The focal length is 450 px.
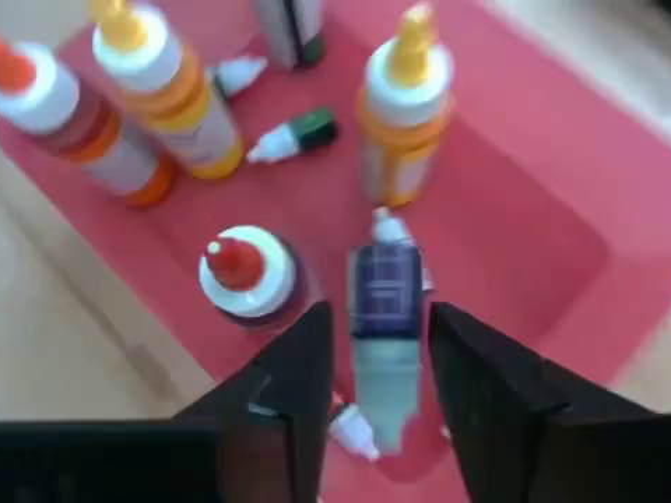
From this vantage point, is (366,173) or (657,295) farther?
(366,173)

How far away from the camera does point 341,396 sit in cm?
21.8

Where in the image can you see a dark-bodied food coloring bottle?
[383, 324]

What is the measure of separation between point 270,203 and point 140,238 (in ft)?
0.24

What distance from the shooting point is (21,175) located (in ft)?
0.85

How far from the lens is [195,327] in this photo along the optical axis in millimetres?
234

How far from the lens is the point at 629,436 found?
43 millimetres

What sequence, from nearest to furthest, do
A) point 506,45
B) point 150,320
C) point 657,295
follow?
point 657,295 < point 150,320 < point 506,45

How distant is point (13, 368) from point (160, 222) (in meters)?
0.10

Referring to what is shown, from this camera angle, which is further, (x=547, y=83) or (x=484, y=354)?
(x=547, y=83)

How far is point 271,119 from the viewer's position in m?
0.26

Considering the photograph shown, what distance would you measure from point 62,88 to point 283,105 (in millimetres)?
120

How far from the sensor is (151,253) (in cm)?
24.5

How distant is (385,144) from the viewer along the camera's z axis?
0.17 meters

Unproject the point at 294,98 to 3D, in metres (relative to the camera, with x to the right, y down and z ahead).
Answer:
(-0.023, -0.087, 0.260)

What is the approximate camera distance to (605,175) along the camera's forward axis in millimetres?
228

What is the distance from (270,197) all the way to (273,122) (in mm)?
45

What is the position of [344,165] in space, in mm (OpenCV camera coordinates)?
(5, -47, 249)
